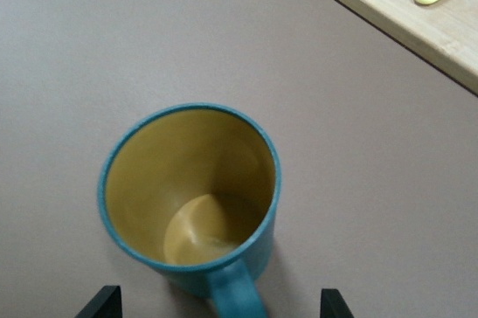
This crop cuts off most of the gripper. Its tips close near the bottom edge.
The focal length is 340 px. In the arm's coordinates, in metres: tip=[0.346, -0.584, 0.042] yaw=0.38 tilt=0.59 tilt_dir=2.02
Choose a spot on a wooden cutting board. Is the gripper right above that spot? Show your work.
Wooden cutting board: pixel (466, 34)
Where the gripper would land: (221, 306)
Gap right in the image ≈ 0.207 m
Gap up in the image ≈ 0.224 m
Image right, in the arm's axes = (cos(yaw), sin(yaw)) = (cos(0.38), sin(0.38)) = (0.929, 0.371)
Image up, in the arm's axes = (-sin(yaw), cos(yaw)) = (-0.371, 0.929)
Move = gap right × image right + gap up × image up = 0.207 × (0.929, 0.371) + 0.224 × (-0.371, 0.929) = (0.109, 0.285) m
New position = tip + move = (0.346, -0.584) + (0.109, 0.285) = (0.455, -0.299) m
Distance to move = √(0.109² + 0.285²) = 0.305 m
Lined up (within 0.02 m)? 0.305 ≥ 0.02, so no
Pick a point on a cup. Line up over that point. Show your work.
Cup: pixel (190, 181)
Where the gripper would land: (221, 306)
Gap right in the image ≈ -0.025 m
Gap up in the image ≈ 0.084 m
Image right, in the arm's axes = (cos(yaw), sin(yaw)) = (cos(0.38), sin(0.38)) = (0.929, 0.371)
Image up, in the arm's axes = (-sin(yaw), cos(yaw)) = (-0.371, 0.929)
Move = gap right × image right + gap up × image up = -0.025 × (0.929, 0.371) + 0.084 × (-0.371, 0.929) = (-0.054, 0.069) m
New position = tip + move = (0.346, -0.584) + (-0.054, 0.069) = (0.292, -0.515) m
Distance to move = √((-0.054)² + 0.069²) = 0.088 m
Already lined up (within 0.02 m)? 0.088 ≥ 0.02, so no
